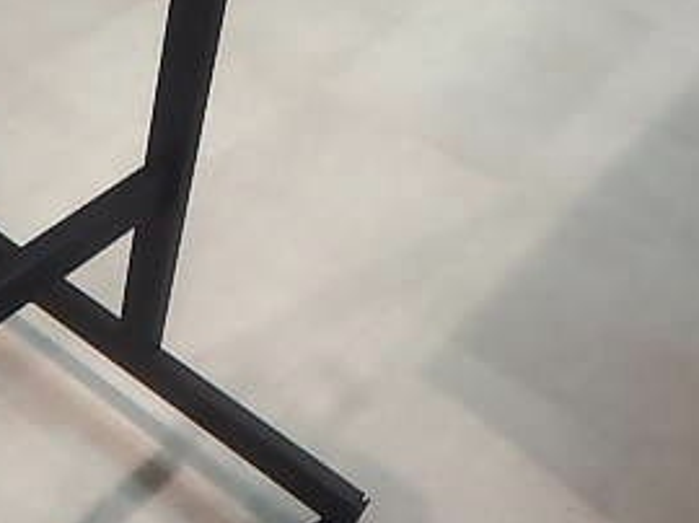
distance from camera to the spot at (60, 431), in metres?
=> 1.177
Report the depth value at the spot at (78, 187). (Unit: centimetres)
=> 144.3
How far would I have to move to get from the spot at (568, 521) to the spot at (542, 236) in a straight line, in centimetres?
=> 43.3
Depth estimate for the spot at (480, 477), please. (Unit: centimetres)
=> 126.0
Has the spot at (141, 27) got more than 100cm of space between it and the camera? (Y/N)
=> Y
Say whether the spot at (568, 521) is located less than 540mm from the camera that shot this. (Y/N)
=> N
